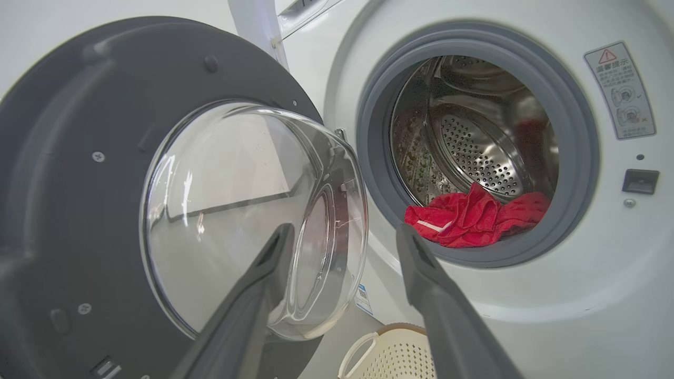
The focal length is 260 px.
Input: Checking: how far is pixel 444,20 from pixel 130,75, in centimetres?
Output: 29.1
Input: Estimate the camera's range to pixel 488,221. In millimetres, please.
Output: 375
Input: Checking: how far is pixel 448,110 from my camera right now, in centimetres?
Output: 60.5
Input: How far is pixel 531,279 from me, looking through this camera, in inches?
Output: 12.2
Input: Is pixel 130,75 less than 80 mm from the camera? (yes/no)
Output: No.
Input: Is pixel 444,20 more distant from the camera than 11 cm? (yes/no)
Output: Yes.
